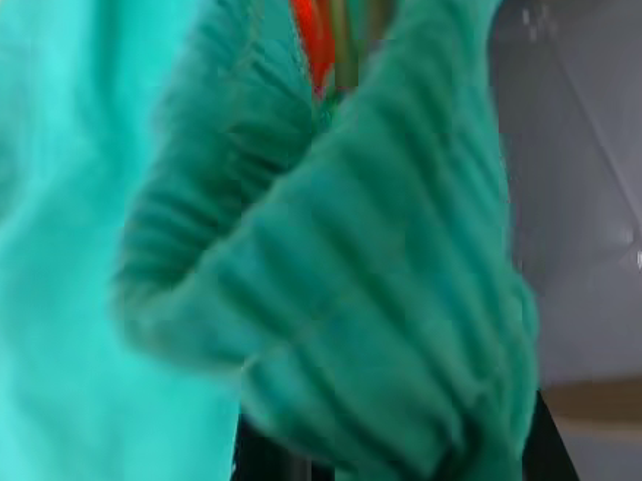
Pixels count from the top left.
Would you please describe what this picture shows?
A close-up of bunched green fabric with gathered folds, beside a smooth, blurry turquoise area on the left and a dark grey surface on the right.

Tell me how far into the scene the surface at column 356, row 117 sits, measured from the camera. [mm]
82

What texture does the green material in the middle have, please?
Gathered, with ridged folds

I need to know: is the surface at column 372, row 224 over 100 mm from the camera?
no

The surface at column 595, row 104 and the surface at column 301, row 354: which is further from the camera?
surface at column 595, row 104

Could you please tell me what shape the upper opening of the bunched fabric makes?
Roughly a V shape

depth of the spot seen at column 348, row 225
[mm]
77

